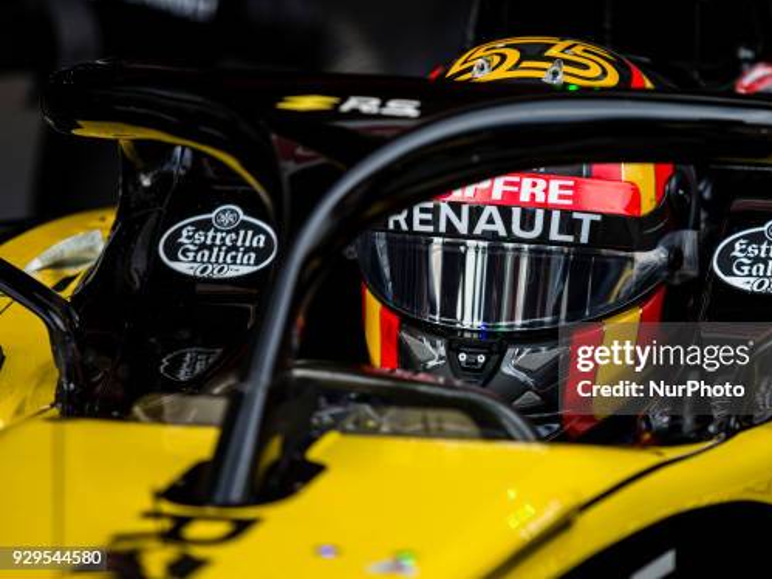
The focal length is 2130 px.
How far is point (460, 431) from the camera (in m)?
1.477
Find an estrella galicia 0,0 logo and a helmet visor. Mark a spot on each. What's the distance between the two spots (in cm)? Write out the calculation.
Estrella galicia 0,0 logo: at (218, 245), depth ≈ 192.0 cm
Helmet visor: at (502, 280), depth ≈ 171.3 cm
Gap in the image plane ≈ 25.4 cm
Depth gap = 192.0 - 171.3 = 20.7 cm
Straight-line distance = sqrt(gap in the image plane^2 + depth gap^2) = sqrt(25.4^2 + 20.7^2) = 32.8 cm
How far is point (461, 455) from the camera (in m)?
1.463
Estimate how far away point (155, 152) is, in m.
1.939
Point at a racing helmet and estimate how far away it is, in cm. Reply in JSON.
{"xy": [526, 251], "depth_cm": 171.5}
